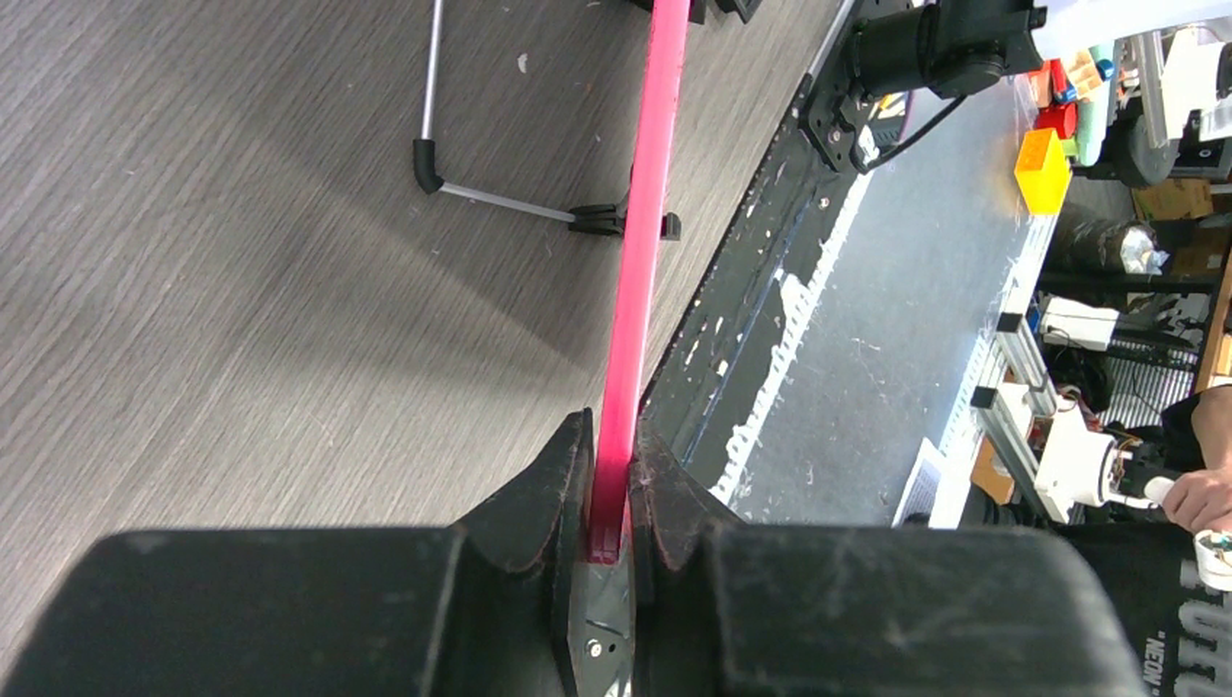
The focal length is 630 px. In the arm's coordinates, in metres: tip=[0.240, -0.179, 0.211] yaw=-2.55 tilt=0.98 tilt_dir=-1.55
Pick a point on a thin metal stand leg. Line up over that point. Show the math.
Thin metal stand leg: pixel (430, 98)
Spot straight below the gripper: (351, 357)
Error right in the image ~ 0.041 m
Error up in the image ~ 0.127 m
Image right, in the arm's axes = (cos(yaw), sin(yaw)) = (cos(-2.55), sin(-2.55)) = (-0.830, -0.558)
Image up, in the arm's axes = (-sin(yaw), cos(yaw)) = (0.558, -0.830)
Move = error right * image right + error up * image up = 0.041 * (-0.830, -0.558) + 0.127 * (0.558, -0.830) = (0.037, -0.128) m
Goal = tip + move = (0.240, -0.179) + (0.037, -0.128) = (0.277, -0.307) m
Length of the move = sqrt(0.037**2 + (-0.128)**2) = 0.133 m
Lined up before the move (within 0.02 m)? 0.133 >= 0.02, so no
